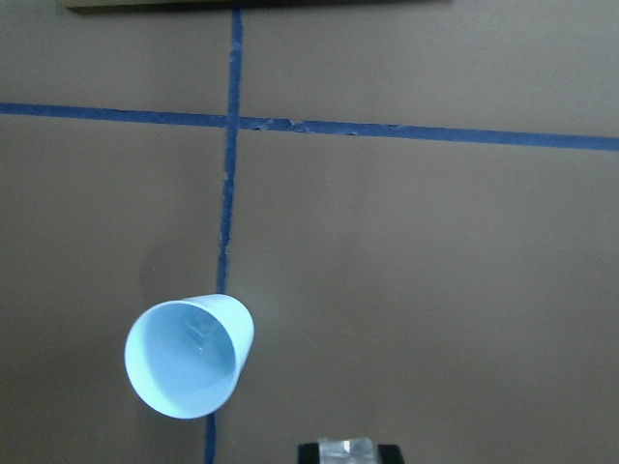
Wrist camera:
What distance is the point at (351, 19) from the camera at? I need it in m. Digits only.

0.350

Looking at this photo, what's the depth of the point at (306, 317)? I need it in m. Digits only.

0.364

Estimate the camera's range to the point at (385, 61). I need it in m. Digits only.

0.348

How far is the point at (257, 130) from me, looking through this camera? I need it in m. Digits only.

0.362

